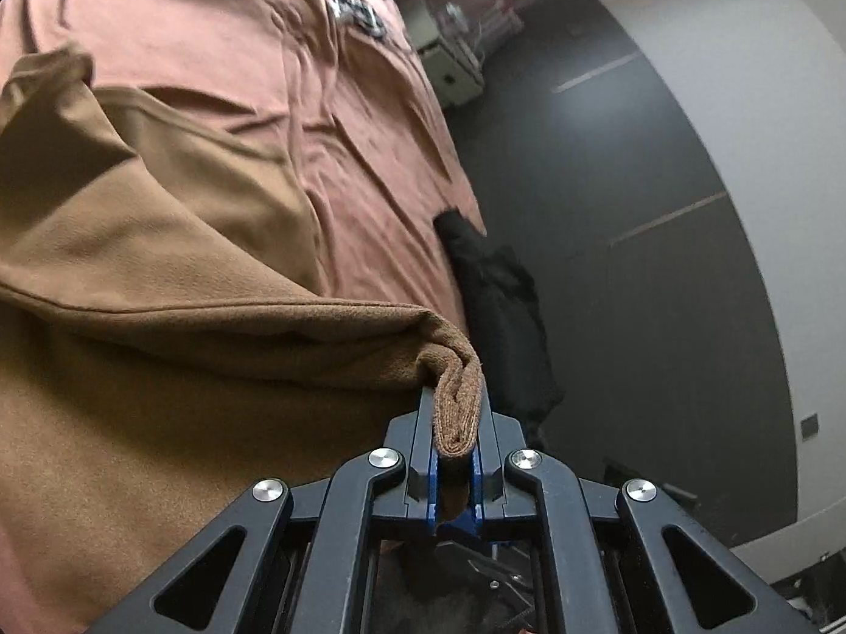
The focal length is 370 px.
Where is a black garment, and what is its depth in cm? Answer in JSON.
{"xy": [507, 333], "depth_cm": 52.9}
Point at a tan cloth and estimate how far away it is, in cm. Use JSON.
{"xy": [151, 360], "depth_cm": 11.3}
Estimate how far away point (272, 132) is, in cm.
31.7
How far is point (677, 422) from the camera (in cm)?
112.7
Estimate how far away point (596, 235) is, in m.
1.309
